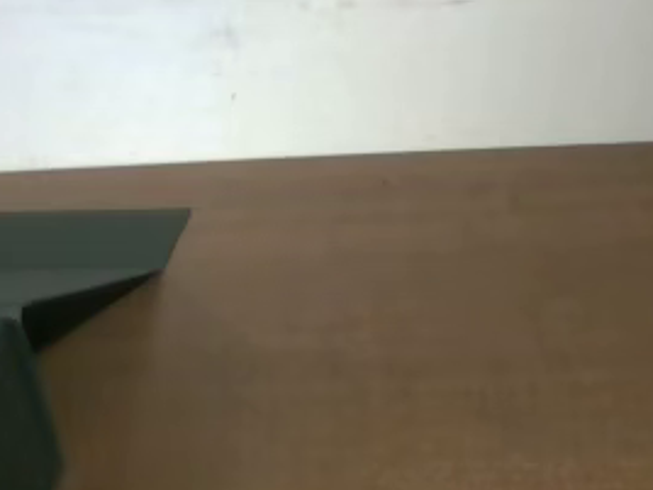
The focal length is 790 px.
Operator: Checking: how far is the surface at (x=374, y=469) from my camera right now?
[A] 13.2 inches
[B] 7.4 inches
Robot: [A] 13.2 inches
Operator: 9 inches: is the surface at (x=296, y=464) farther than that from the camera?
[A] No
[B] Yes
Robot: [B] Yes
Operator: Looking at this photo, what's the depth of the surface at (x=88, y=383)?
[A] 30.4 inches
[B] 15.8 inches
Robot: [B] 15.8 inches
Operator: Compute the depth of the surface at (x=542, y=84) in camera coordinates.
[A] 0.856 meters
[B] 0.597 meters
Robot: [B] 0.597 meters
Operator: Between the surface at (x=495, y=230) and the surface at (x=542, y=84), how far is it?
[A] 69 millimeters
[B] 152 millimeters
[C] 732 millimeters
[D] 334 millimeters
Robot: [B] 152 millimeters
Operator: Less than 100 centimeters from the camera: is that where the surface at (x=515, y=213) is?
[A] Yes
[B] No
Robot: [A] Yes
